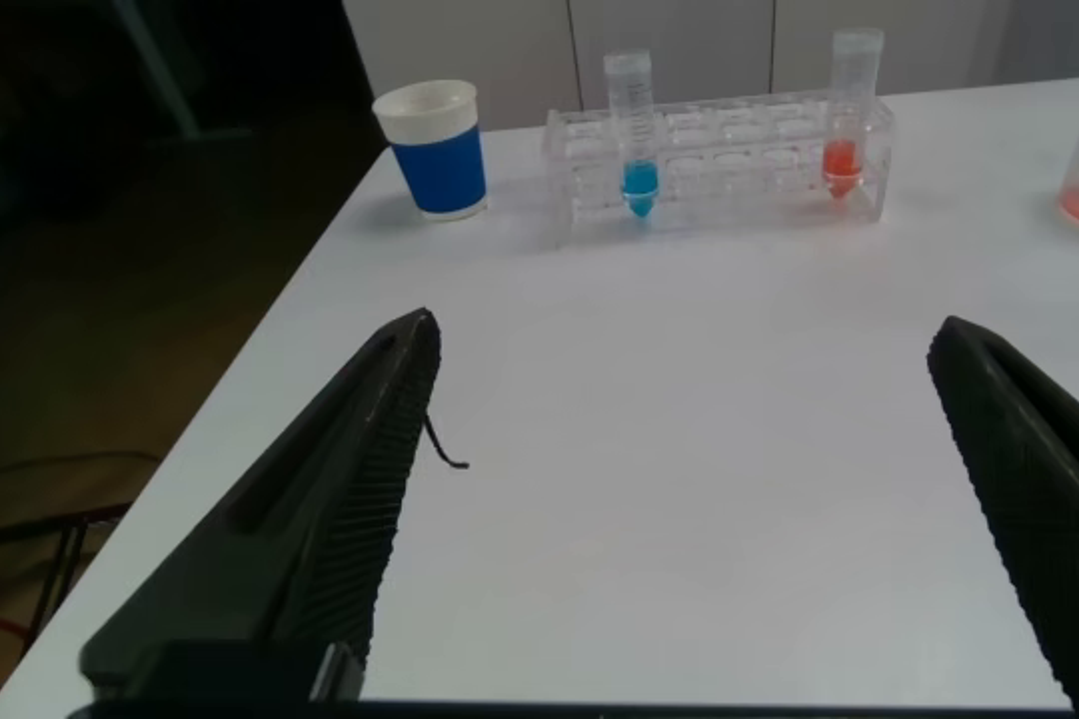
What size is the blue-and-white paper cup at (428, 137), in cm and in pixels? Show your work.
Real span: about 10.7 cm
Opposite edges: (422, 81), (437, 218)
Apparent span = sqrt((437 - 422)^2 + (218 - 81)^2) = 138 px
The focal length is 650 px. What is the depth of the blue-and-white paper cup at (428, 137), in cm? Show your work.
Depth = focal length * real span / apparent span = 650 * 10.7 / 138 = 50.4 cm
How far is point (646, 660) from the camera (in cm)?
24.4
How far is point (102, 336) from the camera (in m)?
1.814
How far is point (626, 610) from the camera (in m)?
0.260
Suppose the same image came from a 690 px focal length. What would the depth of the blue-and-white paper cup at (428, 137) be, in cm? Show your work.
Depth = focal length * real span / apparent span = 690 * 10.7 / 138 = 53.5 cm
